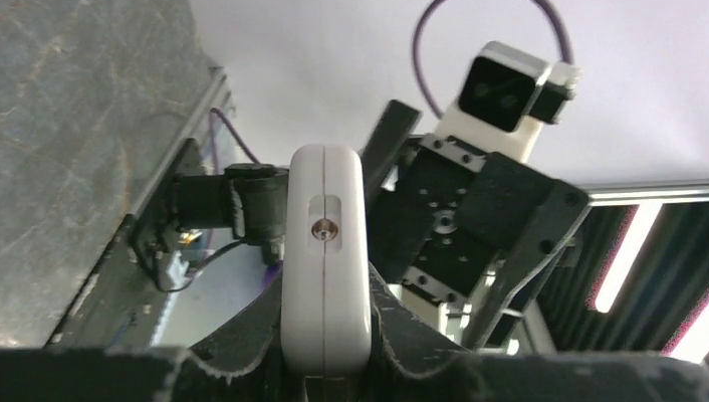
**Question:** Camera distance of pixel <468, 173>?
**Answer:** About 10.8in

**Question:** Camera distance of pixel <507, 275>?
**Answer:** About 8.4in

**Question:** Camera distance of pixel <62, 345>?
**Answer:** About 12.0in

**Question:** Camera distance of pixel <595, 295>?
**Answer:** About 138.7in

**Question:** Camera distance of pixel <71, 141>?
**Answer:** About 13.0in

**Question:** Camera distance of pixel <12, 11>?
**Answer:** About 10.9in

